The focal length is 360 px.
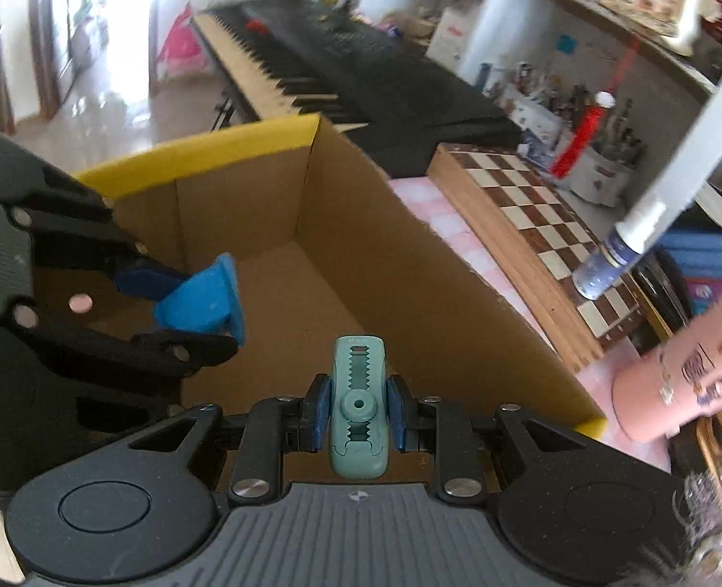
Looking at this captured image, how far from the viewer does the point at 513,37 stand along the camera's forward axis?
1.619 ft

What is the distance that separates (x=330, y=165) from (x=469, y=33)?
528mm

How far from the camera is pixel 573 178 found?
47.5 centimetres

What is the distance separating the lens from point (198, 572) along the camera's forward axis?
34mm

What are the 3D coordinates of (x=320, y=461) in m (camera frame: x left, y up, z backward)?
(0.024, -0.099, -0.196)

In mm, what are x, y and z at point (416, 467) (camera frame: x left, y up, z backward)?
(-36, -109, -207)

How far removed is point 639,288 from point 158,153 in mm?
482

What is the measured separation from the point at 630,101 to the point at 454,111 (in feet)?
1.16

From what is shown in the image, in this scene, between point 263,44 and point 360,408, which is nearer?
point 360,408

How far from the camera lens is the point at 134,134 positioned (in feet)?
4.95

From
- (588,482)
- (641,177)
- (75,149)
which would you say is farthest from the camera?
(75,149)

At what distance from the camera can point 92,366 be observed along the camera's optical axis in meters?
0.08

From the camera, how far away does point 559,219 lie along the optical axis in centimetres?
35.1

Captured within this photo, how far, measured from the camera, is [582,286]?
278 millimetres

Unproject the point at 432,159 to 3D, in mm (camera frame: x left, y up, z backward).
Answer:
(-83, 155, -392)

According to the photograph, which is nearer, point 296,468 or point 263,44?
point 296,468

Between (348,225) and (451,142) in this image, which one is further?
(451,142)

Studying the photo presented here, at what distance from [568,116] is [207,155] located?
569mm

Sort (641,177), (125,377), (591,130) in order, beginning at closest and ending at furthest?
(125,377) < (591,130) < (641,177)

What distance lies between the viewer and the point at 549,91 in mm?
494

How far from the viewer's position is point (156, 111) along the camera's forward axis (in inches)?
65.72

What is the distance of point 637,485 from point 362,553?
5.3 cm

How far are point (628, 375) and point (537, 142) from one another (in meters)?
0.40
